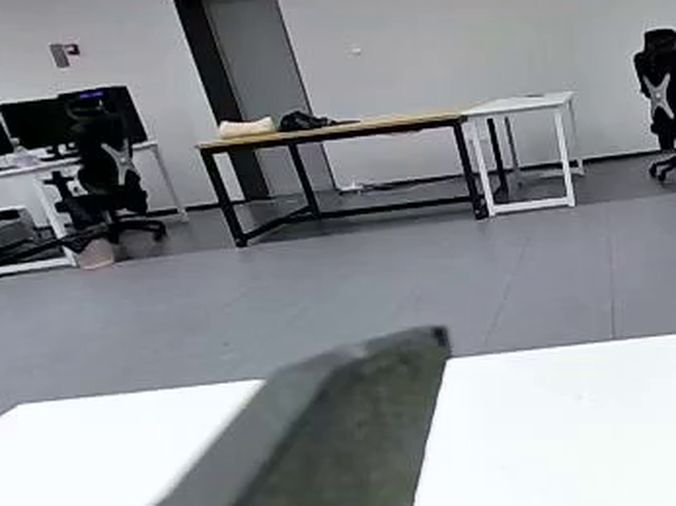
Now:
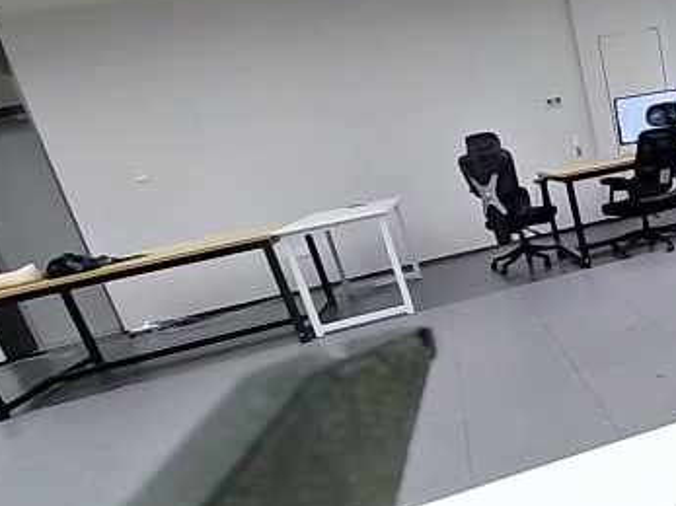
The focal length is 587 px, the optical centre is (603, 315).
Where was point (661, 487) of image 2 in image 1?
out of view
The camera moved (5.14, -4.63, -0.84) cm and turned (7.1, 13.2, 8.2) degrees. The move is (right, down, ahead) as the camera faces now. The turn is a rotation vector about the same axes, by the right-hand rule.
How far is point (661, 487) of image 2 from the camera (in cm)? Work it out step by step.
In image 1: out of view, so can't triangulate
Depth by eye: about 44.4 cm
